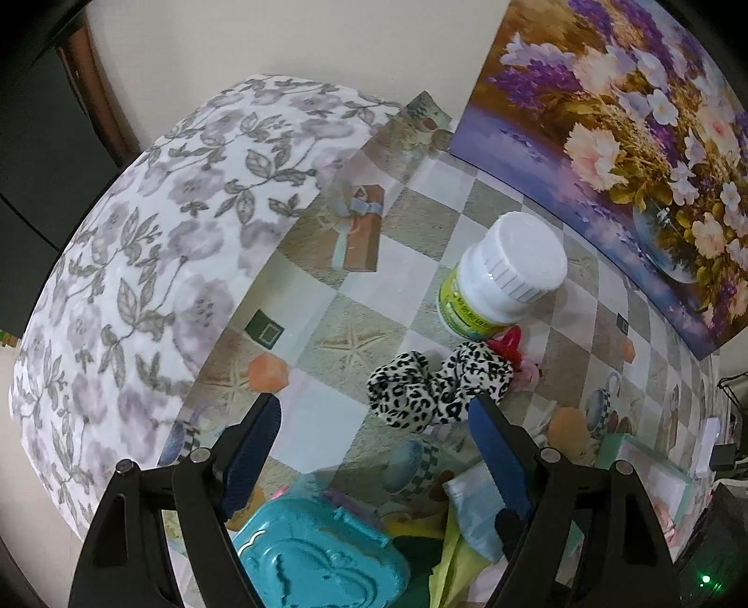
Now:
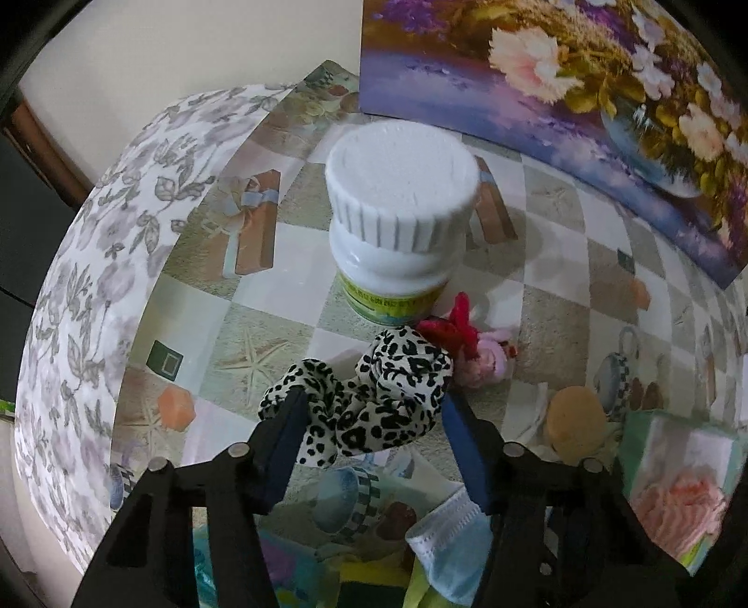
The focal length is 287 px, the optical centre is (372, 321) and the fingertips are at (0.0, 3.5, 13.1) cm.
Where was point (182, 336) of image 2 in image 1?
[285, 311]
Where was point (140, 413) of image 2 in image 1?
[227, 374]
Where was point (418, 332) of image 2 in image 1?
[489, 347]
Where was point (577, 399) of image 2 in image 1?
[573, 417]
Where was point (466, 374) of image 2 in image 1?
[514, 381]
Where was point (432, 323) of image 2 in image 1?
[496, 342]
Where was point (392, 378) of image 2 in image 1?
[477, 374]
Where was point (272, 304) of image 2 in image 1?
[374, 302]
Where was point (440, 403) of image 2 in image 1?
[502, 395]
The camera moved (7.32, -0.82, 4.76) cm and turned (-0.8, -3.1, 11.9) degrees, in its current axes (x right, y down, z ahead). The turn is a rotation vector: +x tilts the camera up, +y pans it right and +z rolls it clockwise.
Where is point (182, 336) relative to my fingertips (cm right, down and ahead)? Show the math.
Match in image 1: (285, 311)
Lens distortion: too large to triangulate
Depth by eye ≈ 16.0 cm
Right of the camera ≈ -12.7 cm
Down from the camera ≈ 1.0 cm
From the fingertips = (right, down, depth) - fingertips = (-12.7, 1.0, 16.0) - (0.0, 3.5, 13.1) = (-12.7, -2.5, 2.9) cm
Between the fingers? no
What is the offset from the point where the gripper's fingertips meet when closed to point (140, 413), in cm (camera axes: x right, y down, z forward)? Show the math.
Match in image 1: (227, 374)
Lens distortion: too large to triangulate
Depth by eye ≈ 13.9 cm
Right of the camera ≈ -15.6 cm
Down from the camera ≈ 6.2 cm
From the fingertips = (right, down, depth) - fingertips = (-15.6, 6.2, 13.9) - (0.0, 3.5, 13.1) = (-15.6, 2.7, 0.8) cm
Between the fingers? no
